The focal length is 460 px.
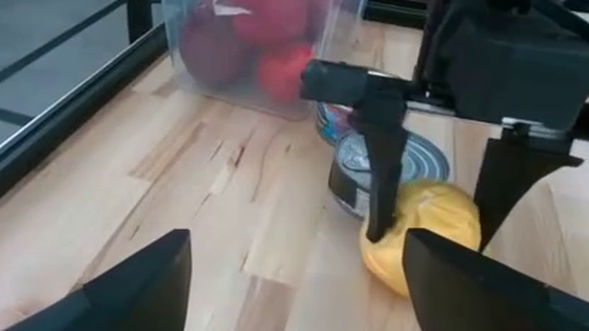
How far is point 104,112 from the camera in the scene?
0.416 metres

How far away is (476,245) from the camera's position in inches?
10.39

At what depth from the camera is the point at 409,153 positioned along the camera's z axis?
0.362 m

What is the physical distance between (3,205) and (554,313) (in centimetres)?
34.7

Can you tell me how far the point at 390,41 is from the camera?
1.969ft

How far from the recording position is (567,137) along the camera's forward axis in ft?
0.806

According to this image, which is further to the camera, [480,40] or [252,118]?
[252,118]

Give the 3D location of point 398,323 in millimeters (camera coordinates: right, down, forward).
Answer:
(62, 95, 279)

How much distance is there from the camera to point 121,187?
13.43 inches

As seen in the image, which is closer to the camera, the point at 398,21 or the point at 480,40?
the point at 480,40

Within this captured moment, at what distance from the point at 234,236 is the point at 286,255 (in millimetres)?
39

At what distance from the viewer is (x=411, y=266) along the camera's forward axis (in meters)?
0.111

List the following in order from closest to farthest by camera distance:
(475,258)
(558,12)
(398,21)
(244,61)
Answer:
(475,258), (558,12), (244,61), (398,21)

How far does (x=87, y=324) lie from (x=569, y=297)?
7.4 cm

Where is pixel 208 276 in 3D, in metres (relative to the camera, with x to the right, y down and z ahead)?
(-0.055, 0.071, 0.288)

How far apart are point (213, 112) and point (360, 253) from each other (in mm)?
203

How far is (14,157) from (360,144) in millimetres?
267

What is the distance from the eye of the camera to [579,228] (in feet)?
1.187

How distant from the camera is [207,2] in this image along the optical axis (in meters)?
0.384

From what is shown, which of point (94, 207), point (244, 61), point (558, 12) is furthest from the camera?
point (244, 61)

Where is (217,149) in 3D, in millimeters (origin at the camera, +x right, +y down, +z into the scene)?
(-67, -14, 392)

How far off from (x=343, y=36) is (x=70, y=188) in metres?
0.288

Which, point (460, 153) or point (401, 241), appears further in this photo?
point (460, 153)
